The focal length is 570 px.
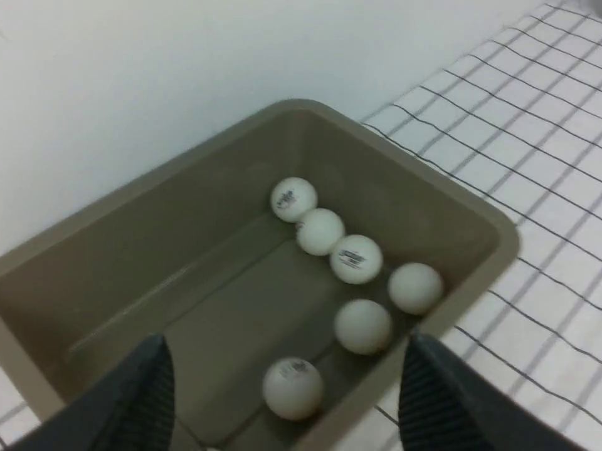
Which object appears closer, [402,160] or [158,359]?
[158,359]

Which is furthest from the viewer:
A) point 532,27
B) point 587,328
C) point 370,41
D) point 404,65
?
point 532,27

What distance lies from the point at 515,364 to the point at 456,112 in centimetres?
29.9

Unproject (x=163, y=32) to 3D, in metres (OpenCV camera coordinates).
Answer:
(-0.084, -0.119, 0.347)

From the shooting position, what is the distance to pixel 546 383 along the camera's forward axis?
0.416 m

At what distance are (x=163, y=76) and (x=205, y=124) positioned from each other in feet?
0.209

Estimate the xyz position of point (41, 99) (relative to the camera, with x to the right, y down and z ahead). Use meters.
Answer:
(-0.145, -0.071, 0.313)

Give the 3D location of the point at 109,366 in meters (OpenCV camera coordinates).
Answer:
(-0.135, 0.099, 0.392)

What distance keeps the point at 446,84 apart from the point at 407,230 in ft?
0.927

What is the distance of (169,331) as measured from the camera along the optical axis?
0.415 m

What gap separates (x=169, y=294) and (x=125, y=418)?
1.186 feet

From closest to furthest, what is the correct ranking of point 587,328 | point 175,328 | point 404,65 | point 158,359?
point 158,359 → point 175,328 → point 587,328 → point 404,65

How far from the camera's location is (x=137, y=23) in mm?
329

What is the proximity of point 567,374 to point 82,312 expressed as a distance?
35.1 centimetres

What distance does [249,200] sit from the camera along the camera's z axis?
478 millimetres

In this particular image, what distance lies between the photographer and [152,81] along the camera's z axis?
364mm

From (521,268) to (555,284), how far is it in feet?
0.093

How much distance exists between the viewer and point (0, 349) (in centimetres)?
30.7

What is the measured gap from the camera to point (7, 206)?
0.337 meters

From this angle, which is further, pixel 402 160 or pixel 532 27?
pixel 532 27

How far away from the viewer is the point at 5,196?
1.093ft

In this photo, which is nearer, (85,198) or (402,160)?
(85,198)

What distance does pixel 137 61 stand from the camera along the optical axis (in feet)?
1.132
